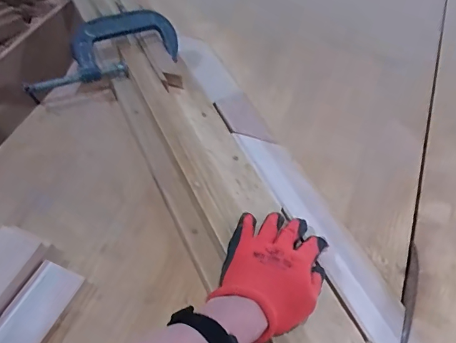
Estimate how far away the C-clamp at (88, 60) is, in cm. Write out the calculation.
Edge pixels: (24, 87), (178, 39)
True size ≈ 27.0 cm
Size in the image = √((178 - 24)² + (87 - 39)²) = 161 px
Focal length ≈ 420 px
Distance from the camera = focal length × true size / size in the image = 420 × 27.0 / 161 = 70.4 cm
